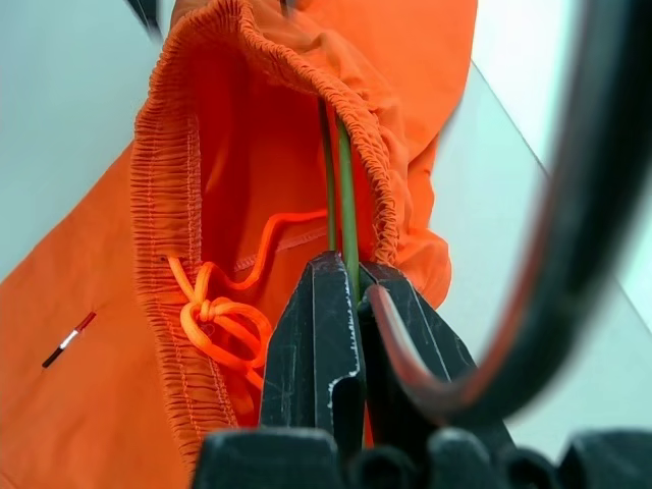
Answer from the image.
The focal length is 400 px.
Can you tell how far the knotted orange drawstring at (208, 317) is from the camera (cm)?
Approximately 13.1 cm

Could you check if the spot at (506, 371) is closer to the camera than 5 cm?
No

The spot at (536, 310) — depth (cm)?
Approximately 7.5 cm

